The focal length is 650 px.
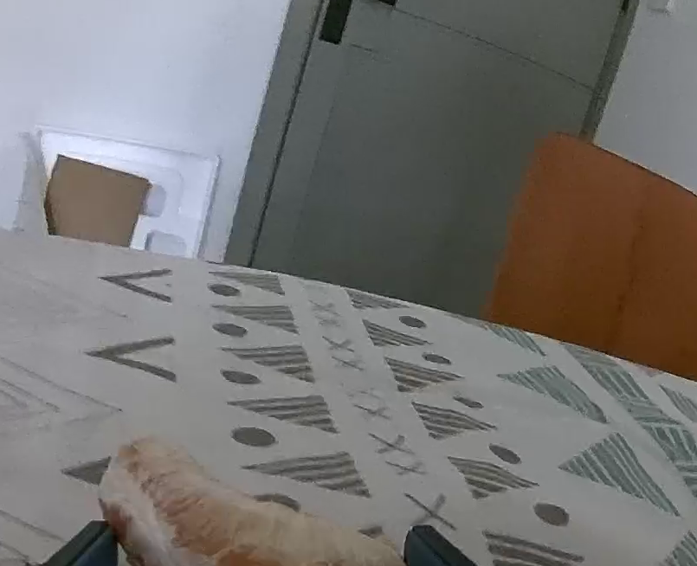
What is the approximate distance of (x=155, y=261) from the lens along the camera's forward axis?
388 millimetres

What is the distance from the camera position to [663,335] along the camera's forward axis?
2.552 feet

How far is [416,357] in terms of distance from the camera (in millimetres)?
369

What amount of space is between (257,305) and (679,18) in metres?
1.519

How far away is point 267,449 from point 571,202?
557 millimetres

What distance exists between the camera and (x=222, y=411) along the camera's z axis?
0.862ft

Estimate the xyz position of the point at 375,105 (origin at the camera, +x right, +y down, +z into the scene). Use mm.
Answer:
(73, -441, 1555)

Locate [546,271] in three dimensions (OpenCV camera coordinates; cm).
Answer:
(21.2, -1.7, 66.8)

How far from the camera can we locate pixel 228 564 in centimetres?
11.9

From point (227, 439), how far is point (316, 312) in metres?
0.152

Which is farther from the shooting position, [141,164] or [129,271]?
[141,164]

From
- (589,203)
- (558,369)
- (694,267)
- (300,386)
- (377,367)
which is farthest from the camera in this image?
(694,267)

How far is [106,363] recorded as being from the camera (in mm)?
269

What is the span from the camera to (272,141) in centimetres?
154.3

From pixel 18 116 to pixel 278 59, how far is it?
25.30 inches

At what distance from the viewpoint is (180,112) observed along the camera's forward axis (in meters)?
1.484

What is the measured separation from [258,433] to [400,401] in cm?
8.7

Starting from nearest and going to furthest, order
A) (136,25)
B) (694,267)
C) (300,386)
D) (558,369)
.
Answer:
1. (300,386)
2. (558,369)
3. (694,267)
4. (136,25)

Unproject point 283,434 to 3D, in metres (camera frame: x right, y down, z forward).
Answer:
(-0.026, 0.062, 0.259)

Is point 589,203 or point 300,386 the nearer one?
point 300,386

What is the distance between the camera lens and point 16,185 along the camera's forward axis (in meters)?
1.286

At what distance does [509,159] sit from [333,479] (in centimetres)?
155.7

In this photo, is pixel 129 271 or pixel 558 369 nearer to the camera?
pixel 129 271
